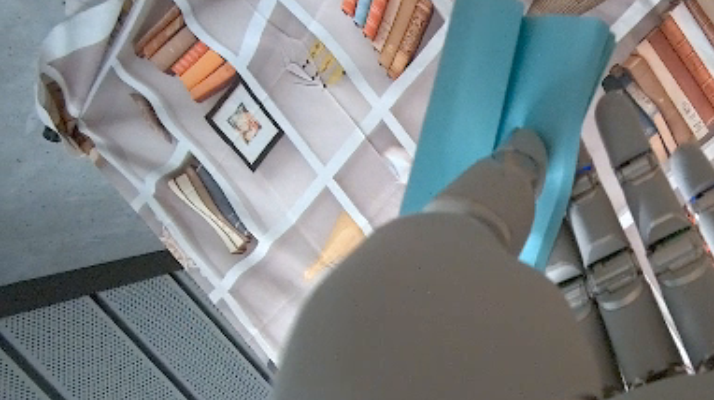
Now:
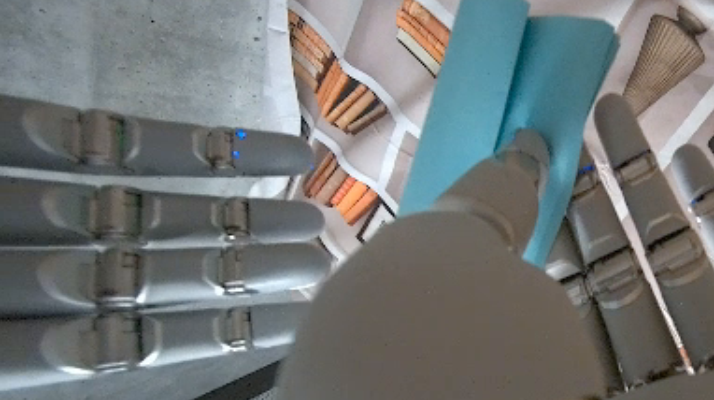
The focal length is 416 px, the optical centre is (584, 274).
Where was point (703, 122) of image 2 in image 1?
hidden
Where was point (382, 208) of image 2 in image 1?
[241, 89]
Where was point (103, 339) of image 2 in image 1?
out of view
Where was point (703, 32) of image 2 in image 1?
out of view
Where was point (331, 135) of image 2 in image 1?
out of view
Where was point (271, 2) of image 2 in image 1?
out of view
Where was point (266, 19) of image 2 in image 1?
out of view
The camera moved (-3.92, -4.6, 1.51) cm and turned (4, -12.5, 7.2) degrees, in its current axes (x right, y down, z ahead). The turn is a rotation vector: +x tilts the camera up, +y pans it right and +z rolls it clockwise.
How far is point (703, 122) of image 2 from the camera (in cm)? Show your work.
In image 1: hidden, so can't triangulate
Depth by eye ≈ 49.3 cm
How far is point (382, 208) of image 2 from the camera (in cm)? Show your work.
In image 1: (241, 89)
Lens distortion: small, but non-square pixels can throw off triangulation
Depth by eye ≈ 72.9 cm
